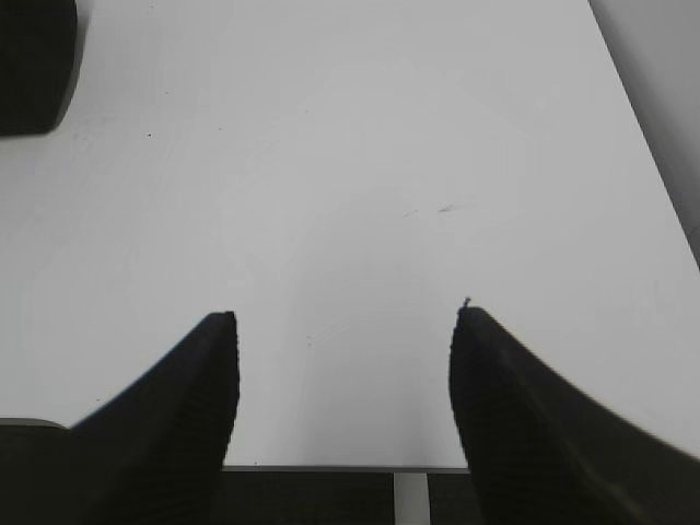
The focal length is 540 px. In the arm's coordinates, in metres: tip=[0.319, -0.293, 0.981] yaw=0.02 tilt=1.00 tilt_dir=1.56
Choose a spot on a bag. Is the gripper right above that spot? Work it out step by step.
Bag: at (33, 60)
Going straight down, the gripper lands at: (328, 495)
Offset right in the image ≈ -0.213 m
Offset up in the image ≈ 0.282 m
Image right, in the arm's axes = (cos(yaw), sin(yaw)) = (cos(0.02), sin(0.02)) = (1.000, 0.020)
Image up, in the arm's axes = (-sin(yaw), cos(yaw)) = (-0.020, 1.000)
Move = offset right × image right + offset up × image up = -0.213 × (1.000, 0.020) + 0.282 × (-0.020, 1.000) = (-0.219, 0.278) m
Target = tip + move = (0.319, -0.293) + (-0.219, 0.278) = (0.100, -0.015) m
Distance to move = √((-0.219)² + 0.278²) = 0.354 m
Lined up (within 0.02 m)? 0.354 ≥ 0.02, so no
